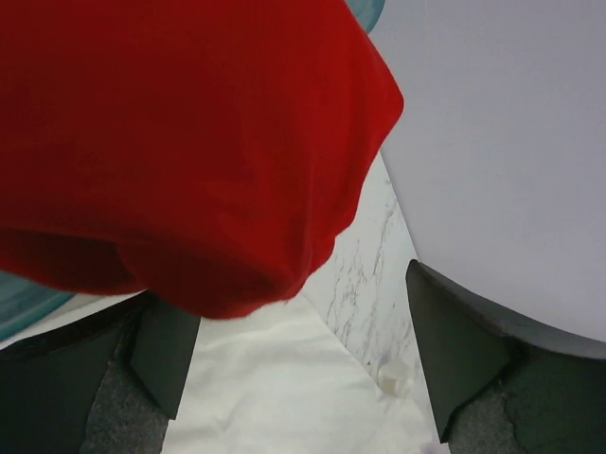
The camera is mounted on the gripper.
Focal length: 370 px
Less than 6 centimeters between the lens and the spot at <191, 61>? -> no
What's the depth of the spot at <115, 86> in this frame in cm? Roughly is fine. -> 8
Judging from the image, how far is the spot at <191, 61> from the spot at <300, 320> in cm? Roughly is fine. -> 28
i need the depth for the spot at <300, 320>
(Unit: cm) Roughly is fine. -> 33
So which is further, the spot at <392, 52> or the spot at <465, 294>? -> spot at <392, 52>
So how far is the spot at <115, 86> from the spot at <392, 52> in cm? Roughly is fine. -> 32
If you measured straight from the spot at <465, 294> to the spot at <257, 200> with a ruler, what would you get in cm? Roughly is fine. -> 7
How far is the spot at <19, 227> from me, looking through this camera in cm? Roughly is fine. -> 7
